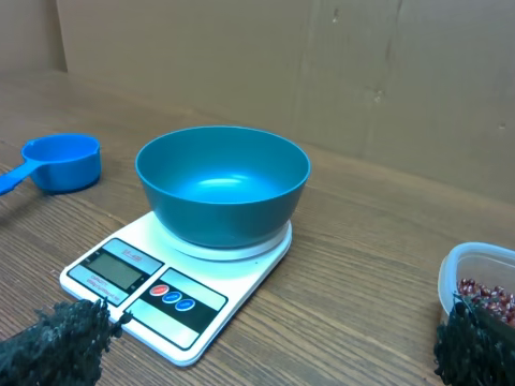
> Suppose a robot must pull the display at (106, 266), not push it, so it lines up with the image centre. Which side of the display should the gripper hold, left or right?
right
> To group a napkin with the display, which side of the photo, right or left, should it be placed on?
left
